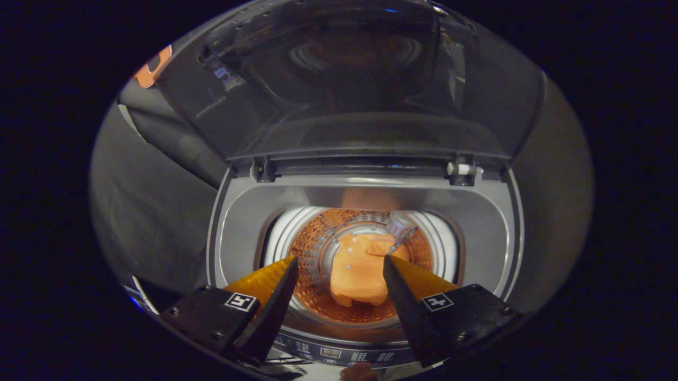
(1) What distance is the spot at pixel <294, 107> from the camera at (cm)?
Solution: Along the camera's viewing axis, the spot at pixel <294, 107> is 12.5 cm out.
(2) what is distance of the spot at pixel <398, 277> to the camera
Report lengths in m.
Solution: The spot at pixel <398, 277> sits 0.106 m from the camera.
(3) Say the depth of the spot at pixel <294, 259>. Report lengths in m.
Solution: The distance from the camera to the spot at pixel <294, 259> is 0.141 m.
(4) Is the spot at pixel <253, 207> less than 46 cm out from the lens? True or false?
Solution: true
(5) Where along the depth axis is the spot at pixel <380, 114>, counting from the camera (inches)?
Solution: The distance between the lens and the spot at pixel <380, 114> is 5.1 in.
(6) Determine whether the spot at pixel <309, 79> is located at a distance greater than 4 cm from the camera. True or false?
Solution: true
